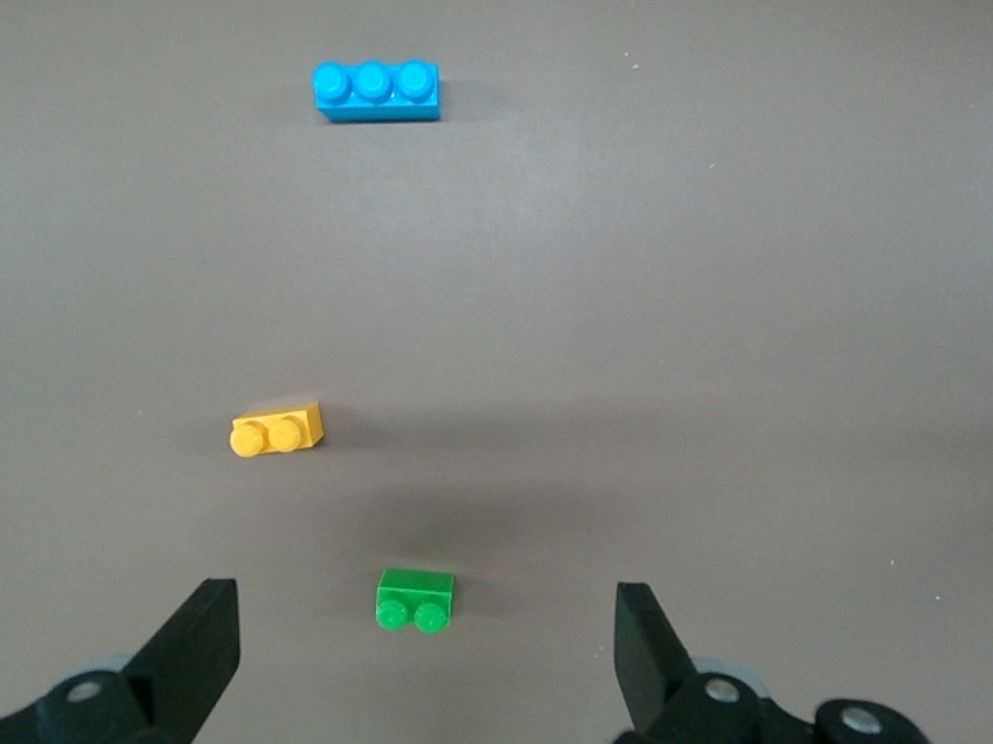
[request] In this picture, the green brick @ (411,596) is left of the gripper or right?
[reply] Left
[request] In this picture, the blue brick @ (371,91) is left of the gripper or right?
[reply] Left
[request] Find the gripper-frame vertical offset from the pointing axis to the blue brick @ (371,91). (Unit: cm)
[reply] Up by 23.3 cm
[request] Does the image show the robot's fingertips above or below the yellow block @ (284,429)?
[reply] Below
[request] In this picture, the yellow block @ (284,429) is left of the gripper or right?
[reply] Left
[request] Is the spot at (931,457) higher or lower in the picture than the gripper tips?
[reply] Higher
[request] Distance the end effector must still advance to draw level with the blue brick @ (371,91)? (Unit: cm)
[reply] 34.0 cm
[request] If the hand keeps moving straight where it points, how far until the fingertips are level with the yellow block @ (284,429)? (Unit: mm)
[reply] 345 mm
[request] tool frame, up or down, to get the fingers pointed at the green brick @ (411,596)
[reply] Down
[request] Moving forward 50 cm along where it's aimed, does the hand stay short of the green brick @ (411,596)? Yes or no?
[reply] No
